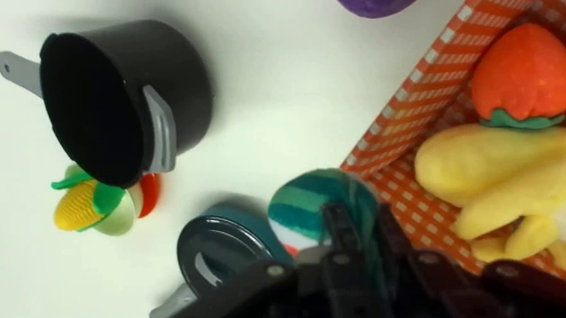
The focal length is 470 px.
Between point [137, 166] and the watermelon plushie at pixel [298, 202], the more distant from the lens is point [137, 166].
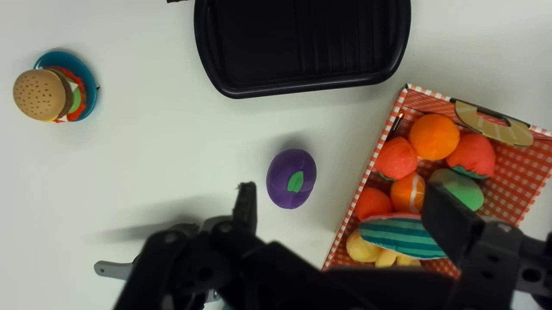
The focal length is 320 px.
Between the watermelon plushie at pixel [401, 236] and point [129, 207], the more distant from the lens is point [129, 207].
